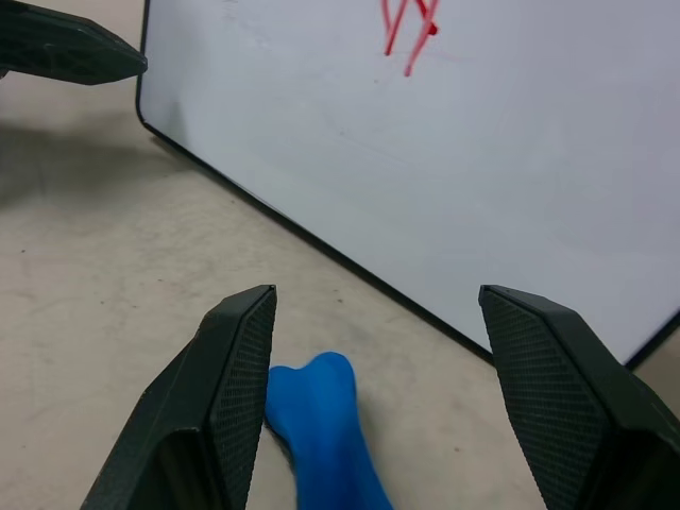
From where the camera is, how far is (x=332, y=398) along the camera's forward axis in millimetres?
152

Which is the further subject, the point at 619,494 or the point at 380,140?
the point at 380,140

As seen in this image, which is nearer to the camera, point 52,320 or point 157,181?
point 52,320

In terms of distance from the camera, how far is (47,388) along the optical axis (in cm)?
14.4

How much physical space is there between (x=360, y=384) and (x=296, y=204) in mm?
97

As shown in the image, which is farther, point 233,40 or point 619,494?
point 233,40

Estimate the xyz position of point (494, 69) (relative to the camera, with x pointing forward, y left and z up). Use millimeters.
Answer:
(149, -57, 66)

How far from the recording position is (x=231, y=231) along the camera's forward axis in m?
0.222

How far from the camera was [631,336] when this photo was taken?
15.0cm

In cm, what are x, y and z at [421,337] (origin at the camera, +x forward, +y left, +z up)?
(19.1, -4.0, -3.8)

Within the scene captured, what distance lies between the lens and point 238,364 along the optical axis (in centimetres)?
7.0

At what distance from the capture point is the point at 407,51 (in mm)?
164

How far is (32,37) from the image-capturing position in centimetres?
19.3

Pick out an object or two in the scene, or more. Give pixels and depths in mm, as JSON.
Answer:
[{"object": "blue eraser", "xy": [324, 430], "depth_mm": 144}]

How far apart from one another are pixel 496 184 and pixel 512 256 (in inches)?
1.16

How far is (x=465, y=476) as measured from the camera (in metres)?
0.146

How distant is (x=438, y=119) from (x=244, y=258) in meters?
0.111
